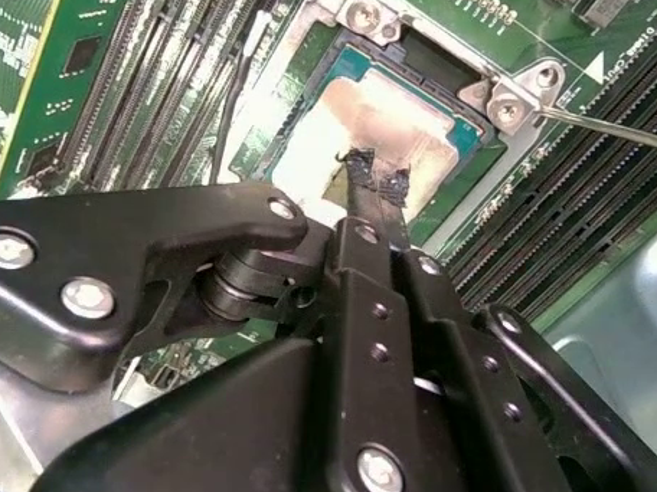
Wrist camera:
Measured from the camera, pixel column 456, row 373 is 9 cm away.
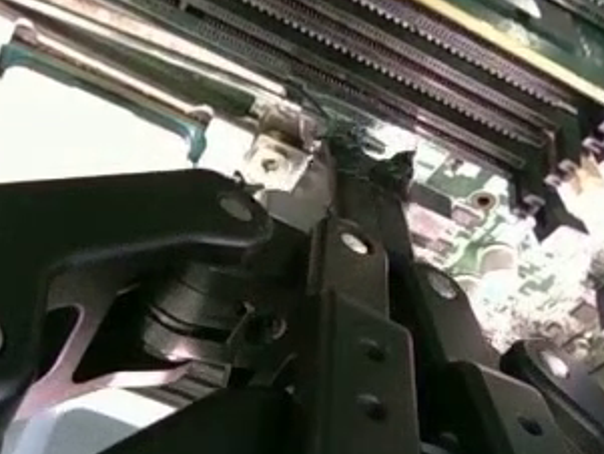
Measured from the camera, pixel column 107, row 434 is 24 cm away.
